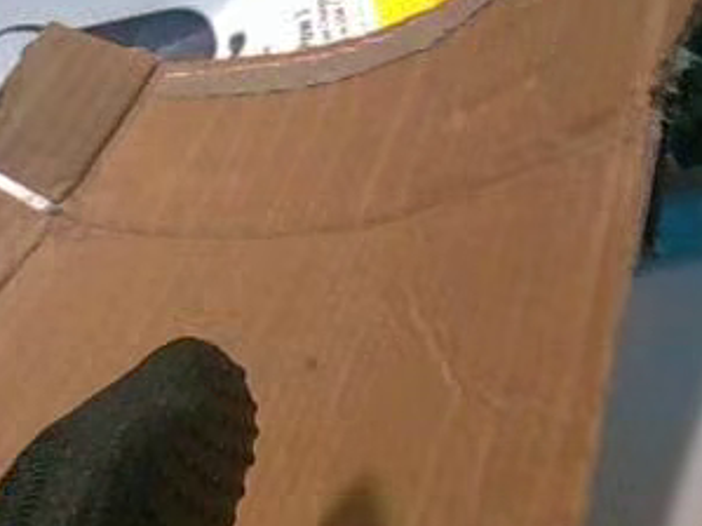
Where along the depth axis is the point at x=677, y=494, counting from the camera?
12 cm
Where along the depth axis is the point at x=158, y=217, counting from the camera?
22 cm
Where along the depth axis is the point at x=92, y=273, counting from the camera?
22 cm
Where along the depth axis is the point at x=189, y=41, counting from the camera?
28 cm
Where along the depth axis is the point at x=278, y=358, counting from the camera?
16 cm
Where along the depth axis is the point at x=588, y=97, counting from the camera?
13 cm
